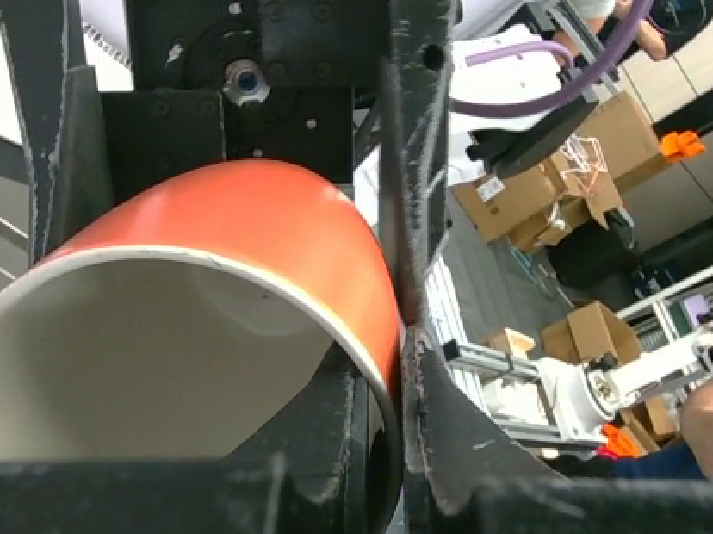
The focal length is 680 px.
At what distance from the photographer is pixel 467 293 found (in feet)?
9.50

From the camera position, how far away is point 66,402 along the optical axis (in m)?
0.14

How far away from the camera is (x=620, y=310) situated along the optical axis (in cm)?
381.6

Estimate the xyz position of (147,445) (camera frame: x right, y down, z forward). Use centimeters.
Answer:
(-4.9, 4.1, 15.8)

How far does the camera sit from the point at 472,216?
343.8 cm

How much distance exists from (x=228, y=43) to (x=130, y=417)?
0.402 feet

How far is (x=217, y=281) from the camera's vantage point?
18.3cm

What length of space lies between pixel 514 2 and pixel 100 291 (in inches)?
31.31

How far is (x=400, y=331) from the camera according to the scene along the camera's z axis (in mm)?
139

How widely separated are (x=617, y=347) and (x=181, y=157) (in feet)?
10.34

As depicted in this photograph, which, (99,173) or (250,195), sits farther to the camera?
(99,173)

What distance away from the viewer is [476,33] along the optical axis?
0.86 m

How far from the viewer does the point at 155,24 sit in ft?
0.70

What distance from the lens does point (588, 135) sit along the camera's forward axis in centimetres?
407.9

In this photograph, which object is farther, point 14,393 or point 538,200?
point 538,200

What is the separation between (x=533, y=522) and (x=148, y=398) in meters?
0.14

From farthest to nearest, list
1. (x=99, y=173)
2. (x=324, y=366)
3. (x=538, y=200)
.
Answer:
(x=538, y=200)
(x=99, y=173)
(x=324, y=366)

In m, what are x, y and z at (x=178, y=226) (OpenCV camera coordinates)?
(-0.030, -0.007, 0.113)

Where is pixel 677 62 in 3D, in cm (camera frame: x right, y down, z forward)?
(194.5, -123.6, 395.8)

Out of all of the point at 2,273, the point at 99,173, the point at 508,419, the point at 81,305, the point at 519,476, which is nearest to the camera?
the point at 519,476

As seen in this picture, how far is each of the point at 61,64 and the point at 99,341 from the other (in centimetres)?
7.7

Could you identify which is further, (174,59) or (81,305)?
(174,59)

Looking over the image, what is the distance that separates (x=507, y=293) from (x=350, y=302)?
10.609 ft
